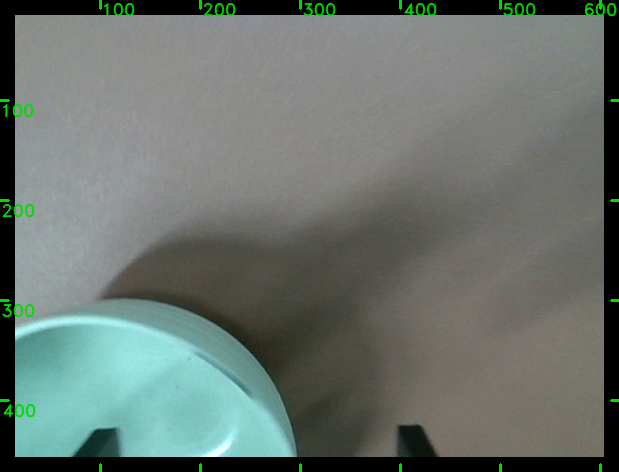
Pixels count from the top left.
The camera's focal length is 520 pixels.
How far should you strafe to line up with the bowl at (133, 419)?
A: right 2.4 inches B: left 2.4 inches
B
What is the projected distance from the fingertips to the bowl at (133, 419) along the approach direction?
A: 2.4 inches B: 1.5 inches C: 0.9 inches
A
